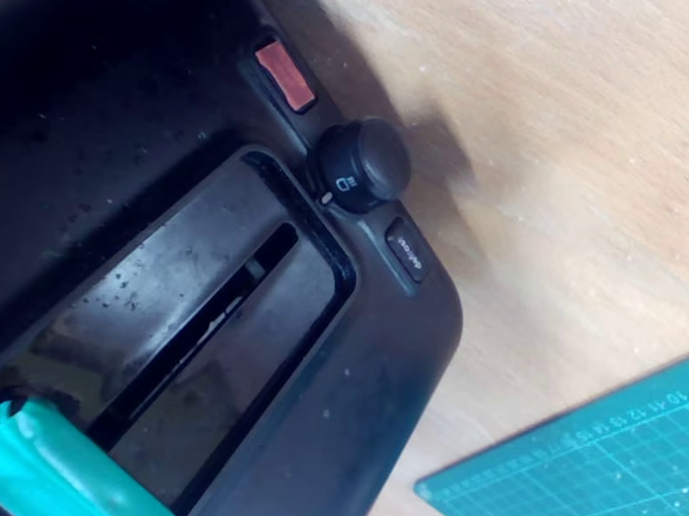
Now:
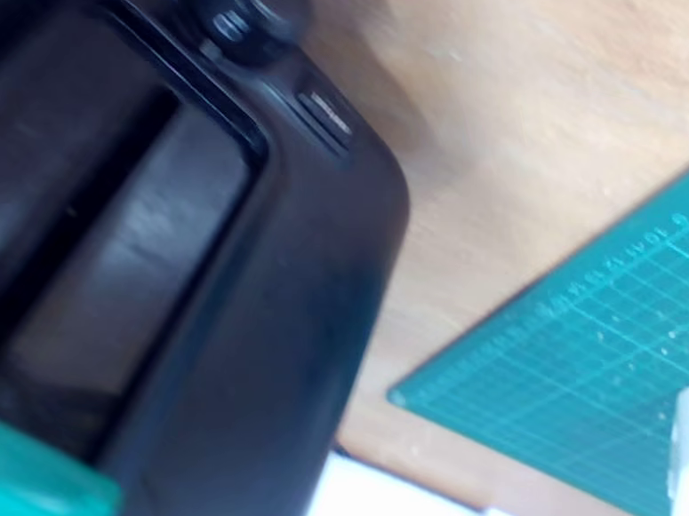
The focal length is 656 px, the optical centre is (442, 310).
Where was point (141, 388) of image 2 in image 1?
[221, 457]
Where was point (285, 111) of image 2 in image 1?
[374, 249]
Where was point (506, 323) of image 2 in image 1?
[532, 444]
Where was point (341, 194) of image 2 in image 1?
[405, 318]
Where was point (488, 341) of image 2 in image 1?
[514, 457]
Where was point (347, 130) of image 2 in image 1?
[420, 267]
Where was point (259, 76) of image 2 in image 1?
[360, 220]
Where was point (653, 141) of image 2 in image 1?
[681, 318]
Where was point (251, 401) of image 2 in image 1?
[297, 481]
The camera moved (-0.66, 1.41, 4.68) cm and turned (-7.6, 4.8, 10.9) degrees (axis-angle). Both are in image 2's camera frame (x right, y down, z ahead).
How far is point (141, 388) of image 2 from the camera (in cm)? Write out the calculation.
Same point in image 1: (221, 457)
Lens distortion: small
Without the rotation = (221, 457) rotated by (7.6, -4.8, -10.9) degrees = (189, 415)
Parallax in x = 189 − 141 = 48 px
Pixels from centre = 189 − 442 = -253 px
Depth = (focal length × move right − pixels from centre × move ahead) ÷ parallax = (656 × (-0.66) − (-253) × 4.68) ÷ 48 = (-432.96 − (-1184.04)) ÷ 48 = 751.08 ÷ 48 = 15.6 cm
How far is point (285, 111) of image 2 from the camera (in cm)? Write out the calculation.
Same point in image 1: (374, 249)
Lens distortion: small
Without the rotation = (374, 249) rotated by (7.6, -4.8, -10.9) degrees = (297, 179)
Parallax in y = 179 − 111 = 68 px
Pixels from centre = 179 − 310 = -131 px
Depth = (focal length × move down − pixels from centre × move ahead) ÷ parallax = (656 × 1.41 − (-131) × 4.68) ÷ 68 = (924.96 − (-613.08)) ÷ 68 = 1538.04 ÷ 68 = 22.6 cm
